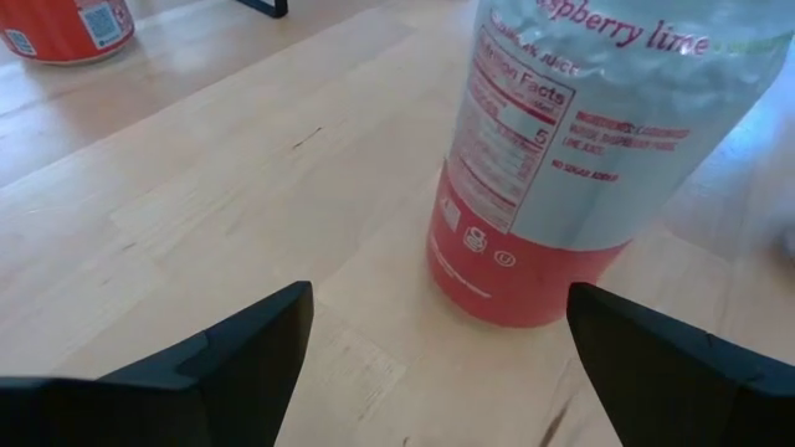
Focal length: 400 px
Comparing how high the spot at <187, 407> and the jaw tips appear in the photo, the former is lower.
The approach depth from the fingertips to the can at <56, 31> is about 13.2 cm.
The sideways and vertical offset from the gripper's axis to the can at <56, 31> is 19.0 cm to the left and 8.1 cm up.
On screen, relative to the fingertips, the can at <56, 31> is higher.
